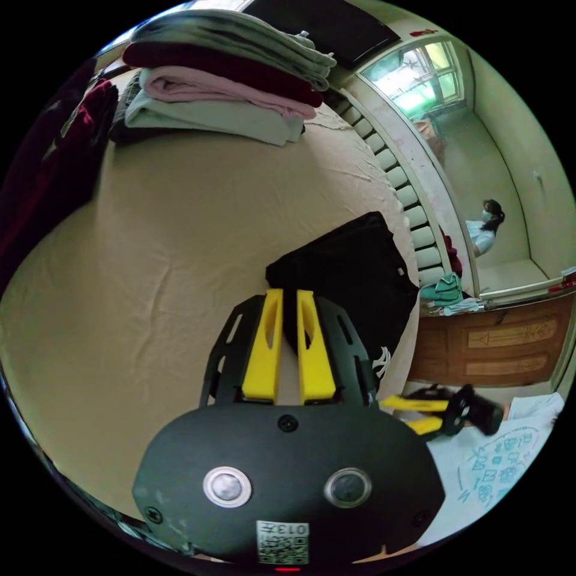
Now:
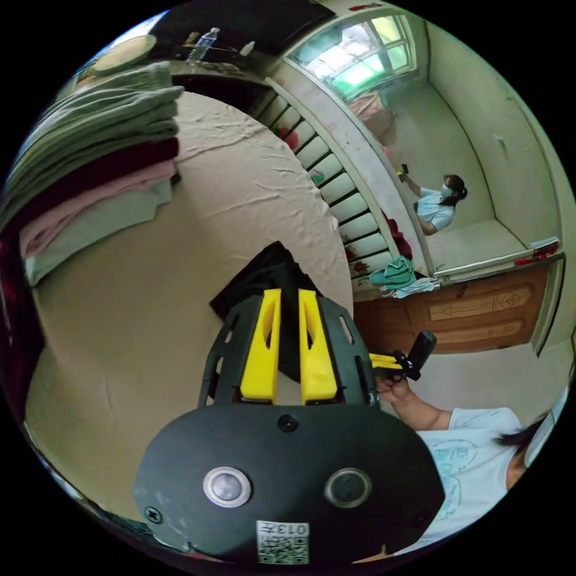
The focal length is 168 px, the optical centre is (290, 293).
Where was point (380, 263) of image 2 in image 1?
[433, 277]
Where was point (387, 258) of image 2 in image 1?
[439, 273]
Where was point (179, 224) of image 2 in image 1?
[303, 160]
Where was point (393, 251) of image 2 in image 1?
[446, 266]
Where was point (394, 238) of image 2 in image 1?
[448, 253]
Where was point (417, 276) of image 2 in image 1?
[464, 296]
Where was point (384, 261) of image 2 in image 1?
[436, 276]
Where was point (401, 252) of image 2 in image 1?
[453, 269]
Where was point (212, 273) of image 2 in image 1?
[332, 210]
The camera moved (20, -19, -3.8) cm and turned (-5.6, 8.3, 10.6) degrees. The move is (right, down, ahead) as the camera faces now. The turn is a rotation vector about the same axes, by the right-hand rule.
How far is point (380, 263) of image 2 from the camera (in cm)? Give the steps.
Match in image 1: (433, 277)
Lens distortion: too large to triangulate
Estimated depth ~ 121.2 cm
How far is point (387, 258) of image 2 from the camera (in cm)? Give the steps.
Match in image 1: (439, 273)
Lens distortion: too large to triangulate
Estimated depth ~ 115.3 cm
